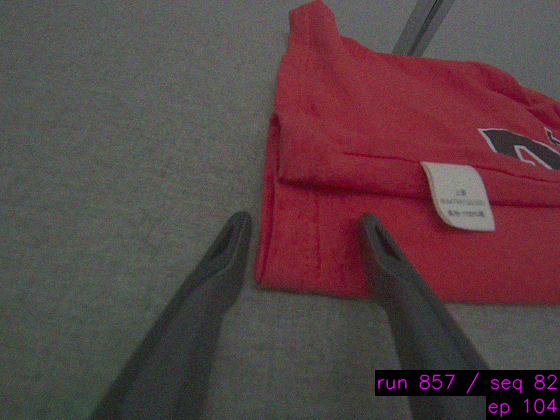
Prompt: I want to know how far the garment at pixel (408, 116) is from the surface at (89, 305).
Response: roughly 17.6 cm

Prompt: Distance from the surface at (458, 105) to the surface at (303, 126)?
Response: roughly 15.7 cm

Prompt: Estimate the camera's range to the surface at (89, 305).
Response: roughly 8.3 cm

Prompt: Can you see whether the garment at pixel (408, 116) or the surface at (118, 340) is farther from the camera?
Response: the garment at pixel (408, 116)

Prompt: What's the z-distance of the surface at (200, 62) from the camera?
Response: roughly 16.6 cm

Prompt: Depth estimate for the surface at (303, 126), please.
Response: roughly 11.2 cm

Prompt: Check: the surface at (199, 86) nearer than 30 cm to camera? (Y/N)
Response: Y

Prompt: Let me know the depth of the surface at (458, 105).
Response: roughly 19.7 cm

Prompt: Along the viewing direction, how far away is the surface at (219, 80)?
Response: roughly 15.7 cm

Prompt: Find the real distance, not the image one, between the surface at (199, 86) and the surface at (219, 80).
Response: roughly 1.2 cm

